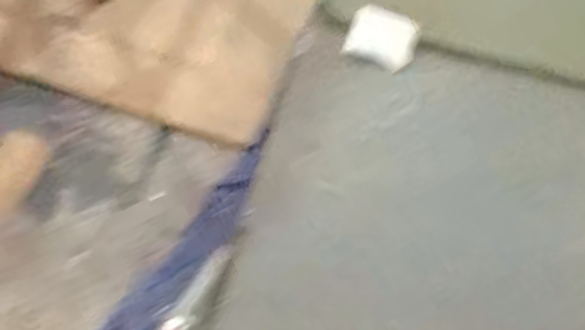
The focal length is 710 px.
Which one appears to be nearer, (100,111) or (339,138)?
(339,138)

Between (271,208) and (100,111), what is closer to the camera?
(271,208)

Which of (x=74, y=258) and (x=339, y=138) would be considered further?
(x=74, y=258)

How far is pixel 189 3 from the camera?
1.564m

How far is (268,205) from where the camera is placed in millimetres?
1120

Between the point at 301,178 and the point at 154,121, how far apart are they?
0.458 m

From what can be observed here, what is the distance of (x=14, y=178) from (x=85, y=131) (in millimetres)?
168

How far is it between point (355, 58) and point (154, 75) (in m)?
0.497

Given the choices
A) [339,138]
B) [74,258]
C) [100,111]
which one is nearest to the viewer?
[339,138]

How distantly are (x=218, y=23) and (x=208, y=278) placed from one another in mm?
650

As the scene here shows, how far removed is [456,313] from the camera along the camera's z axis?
1.021 m

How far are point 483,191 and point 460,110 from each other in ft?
0.484

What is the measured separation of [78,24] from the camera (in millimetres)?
1562

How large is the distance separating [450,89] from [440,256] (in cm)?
29.1

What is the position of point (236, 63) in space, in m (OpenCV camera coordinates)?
(-0.115, -0.211, 1.475)

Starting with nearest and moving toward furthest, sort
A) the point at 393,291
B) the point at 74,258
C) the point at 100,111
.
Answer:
the point at 393,291, the point at 74,258, the point at 100,111

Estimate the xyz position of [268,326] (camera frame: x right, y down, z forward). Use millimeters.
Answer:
(-35, 234, 1038)

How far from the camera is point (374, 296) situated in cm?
105.5

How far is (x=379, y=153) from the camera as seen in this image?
1151 mm

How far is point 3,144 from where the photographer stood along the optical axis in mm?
1469

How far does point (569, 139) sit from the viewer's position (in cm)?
112.1

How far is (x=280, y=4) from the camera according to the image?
4.888 feet

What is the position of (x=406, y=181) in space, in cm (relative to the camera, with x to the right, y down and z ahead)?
(18.0, 2.7, 113.0)
